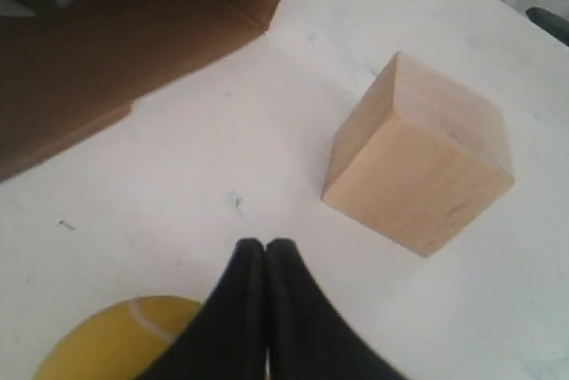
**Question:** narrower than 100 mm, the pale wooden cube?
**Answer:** yes

